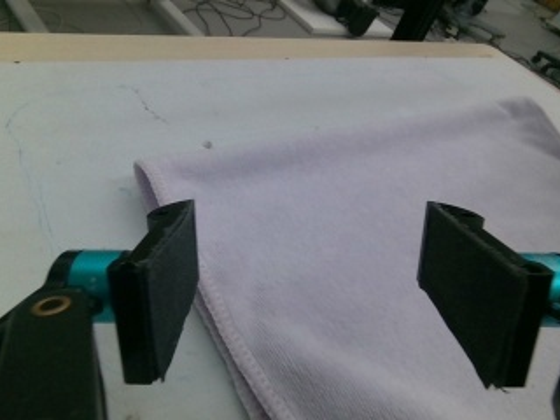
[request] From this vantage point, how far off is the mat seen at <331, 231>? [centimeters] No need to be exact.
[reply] About 20 cm from the camera.
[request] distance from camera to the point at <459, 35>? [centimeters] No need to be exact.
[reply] Its depth is about 289 cm.
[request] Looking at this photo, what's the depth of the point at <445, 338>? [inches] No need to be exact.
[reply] About 7 in from the camera.
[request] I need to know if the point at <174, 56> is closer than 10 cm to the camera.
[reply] no
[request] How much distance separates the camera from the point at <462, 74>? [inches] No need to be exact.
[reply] That's 17 in.
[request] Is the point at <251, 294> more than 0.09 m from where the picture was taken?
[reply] yes
